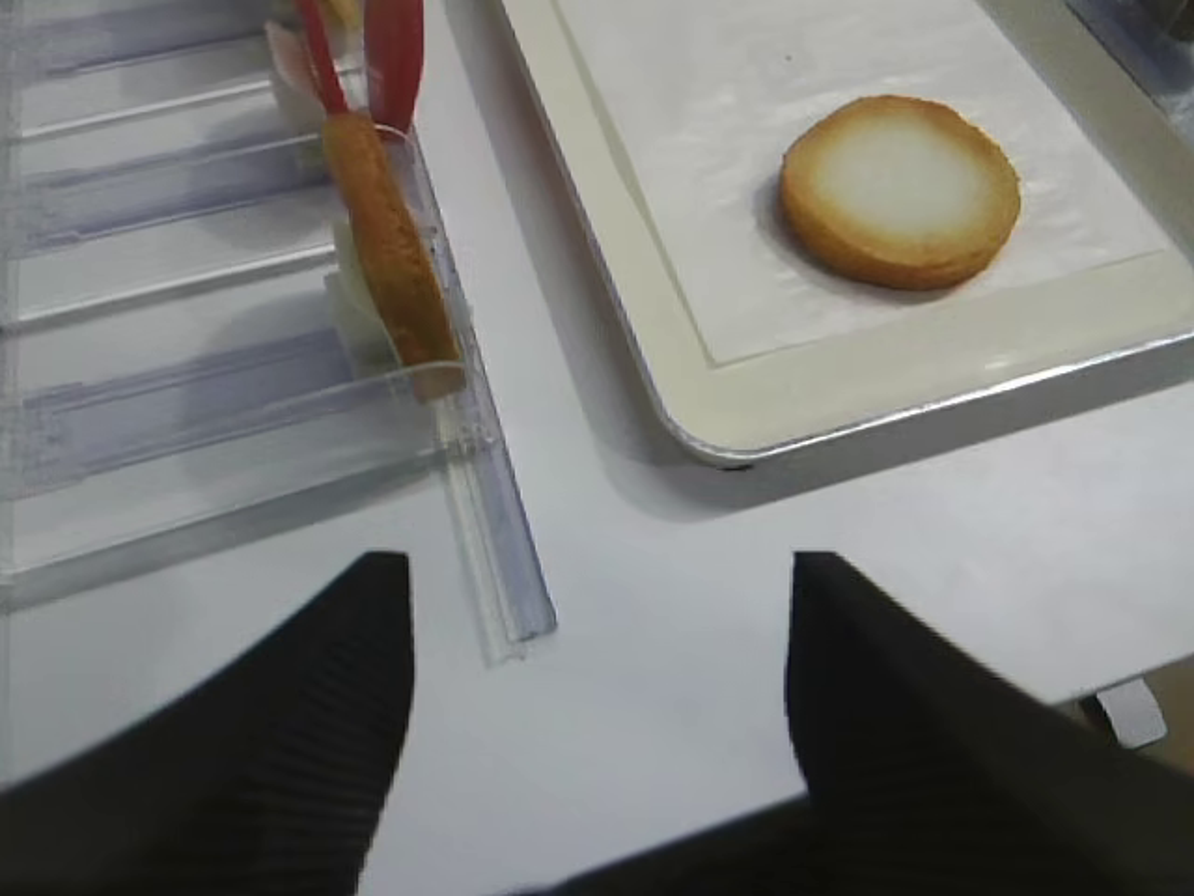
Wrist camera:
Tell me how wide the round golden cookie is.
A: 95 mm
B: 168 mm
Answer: A
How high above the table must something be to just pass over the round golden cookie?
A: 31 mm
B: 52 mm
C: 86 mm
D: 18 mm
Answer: D
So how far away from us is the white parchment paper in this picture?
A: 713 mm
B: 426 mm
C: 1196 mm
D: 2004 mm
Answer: B
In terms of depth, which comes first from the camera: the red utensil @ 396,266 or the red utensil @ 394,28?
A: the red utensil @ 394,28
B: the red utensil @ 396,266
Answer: B
